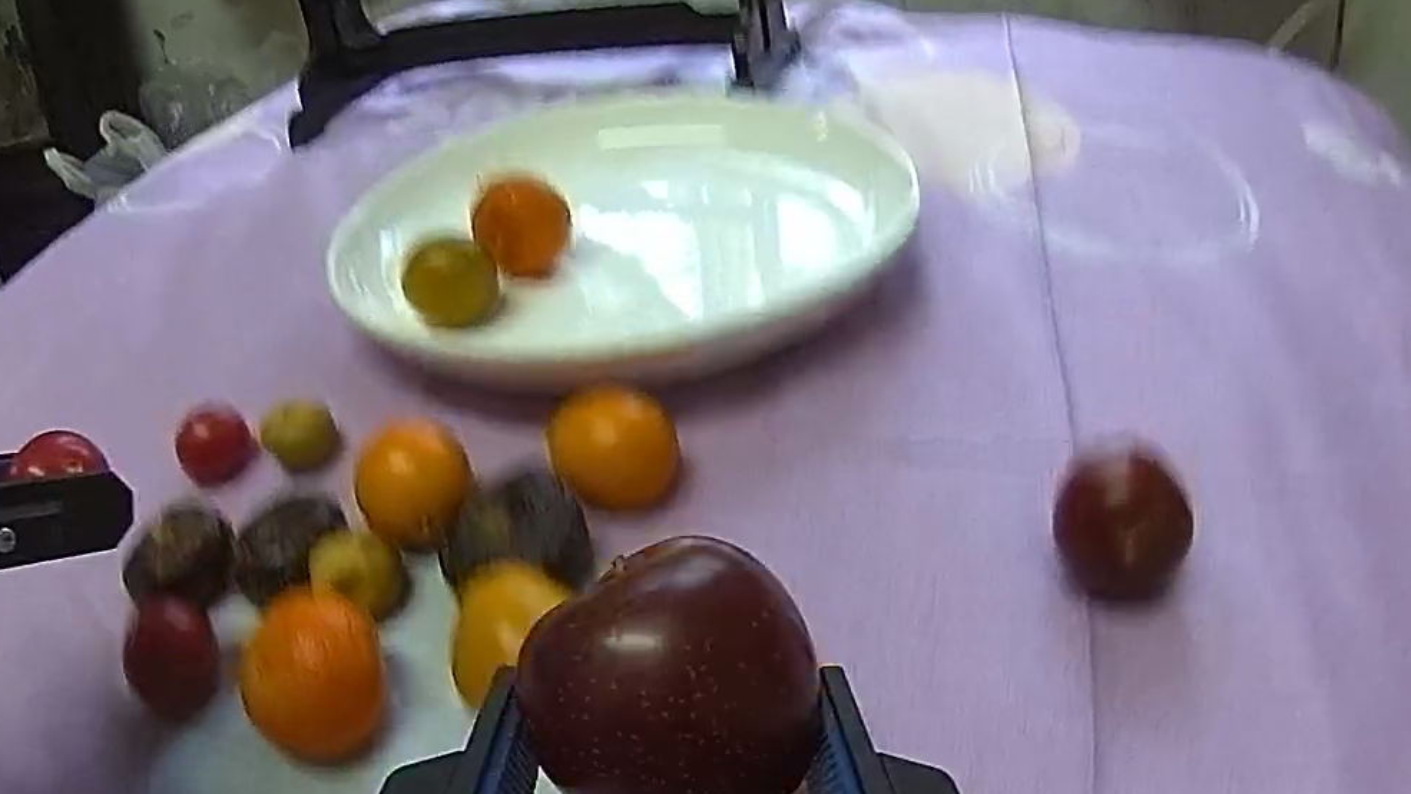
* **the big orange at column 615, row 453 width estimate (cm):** 4.0
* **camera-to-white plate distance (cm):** 39.3
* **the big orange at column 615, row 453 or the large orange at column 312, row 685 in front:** large orange
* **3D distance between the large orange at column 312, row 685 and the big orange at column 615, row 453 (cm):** 10.9
